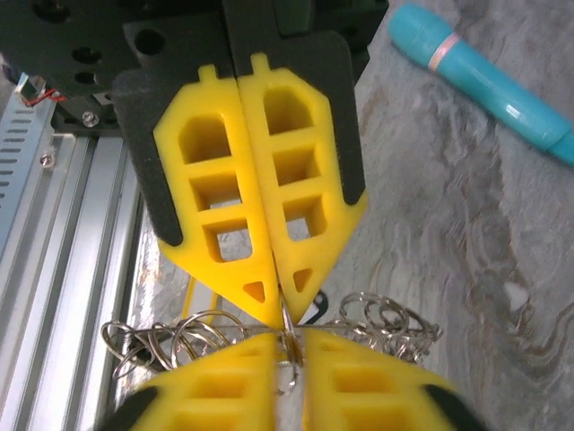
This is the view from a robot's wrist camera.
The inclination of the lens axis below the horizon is 64 deg.
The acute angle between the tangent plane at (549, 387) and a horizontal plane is 0 deg.
